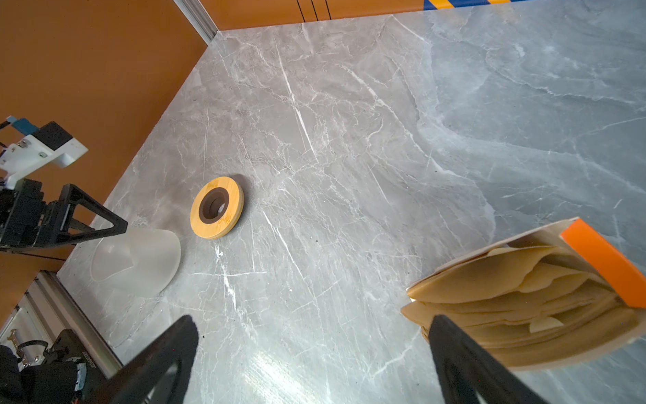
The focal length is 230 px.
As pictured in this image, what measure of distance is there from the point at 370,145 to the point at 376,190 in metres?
0.07

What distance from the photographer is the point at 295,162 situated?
0.39 m

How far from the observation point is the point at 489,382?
0.223 feet

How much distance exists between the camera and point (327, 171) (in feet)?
1.17

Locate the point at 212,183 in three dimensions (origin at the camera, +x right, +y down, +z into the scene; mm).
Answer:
(-192, -31, 393)

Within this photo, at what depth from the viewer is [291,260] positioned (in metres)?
0.32

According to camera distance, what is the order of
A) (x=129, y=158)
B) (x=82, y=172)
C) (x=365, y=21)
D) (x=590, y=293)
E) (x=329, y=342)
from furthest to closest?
(x=129, y=158), (x=82, y=172), (x=365, y=21), (x=329, y=342), (x=590, y=293)

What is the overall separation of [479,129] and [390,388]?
0.30 meters

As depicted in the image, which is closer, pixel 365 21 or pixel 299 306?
pixel 299 306

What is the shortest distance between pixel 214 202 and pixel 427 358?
0.36m

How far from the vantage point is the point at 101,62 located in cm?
49.8

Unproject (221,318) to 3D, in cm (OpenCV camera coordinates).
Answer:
(-14.3, 15.3, 32.6)

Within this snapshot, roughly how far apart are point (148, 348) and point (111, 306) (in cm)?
47.8

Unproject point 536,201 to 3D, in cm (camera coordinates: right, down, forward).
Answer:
(23.0, -0.1, 25.6)

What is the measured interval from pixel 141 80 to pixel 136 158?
189 millimetres

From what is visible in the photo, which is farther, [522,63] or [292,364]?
[522,63]

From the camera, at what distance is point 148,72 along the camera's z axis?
575mm

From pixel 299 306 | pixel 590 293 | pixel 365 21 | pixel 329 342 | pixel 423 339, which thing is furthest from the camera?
pixel 365 21

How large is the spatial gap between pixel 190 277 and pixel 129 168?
36.9 centimetres

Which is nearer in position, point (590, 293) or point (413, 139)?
point (590, 293)

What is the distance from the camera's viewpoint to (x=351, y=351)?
0.26 metres

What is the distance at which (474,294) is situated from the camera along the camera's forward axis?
185 millimetres

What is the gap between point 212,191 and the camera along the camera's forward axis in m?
0.39
